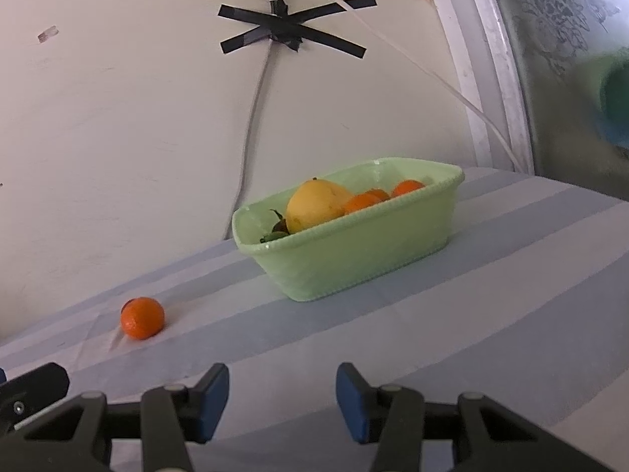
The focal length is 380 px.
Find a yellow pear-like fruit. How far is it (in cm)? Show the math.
Location: (318, 201)
Edge pixels: (285, 212), (347, 190)
Size in pixels = √((347 - 285)² + (212 - 190)²) = 66 px
Actual size ≈ 5.6 cm
Depth = focal length × actual size / size in pixels = 380 × 5.6 / 66 = 32.2 cm
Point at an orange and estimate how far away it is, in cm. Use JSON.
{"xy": [142, 319], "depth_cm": 28.7}
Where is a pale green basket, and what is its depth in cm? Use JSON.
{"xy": [320, 261], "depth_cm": 23.6}
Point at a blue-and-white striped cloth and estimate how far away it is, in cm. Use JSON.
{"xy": [555, 301], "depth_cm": 16.2}
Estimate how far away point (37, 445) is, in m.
0.06
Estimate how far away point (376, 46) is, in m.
0.45
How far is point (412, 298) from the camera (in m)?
0.22
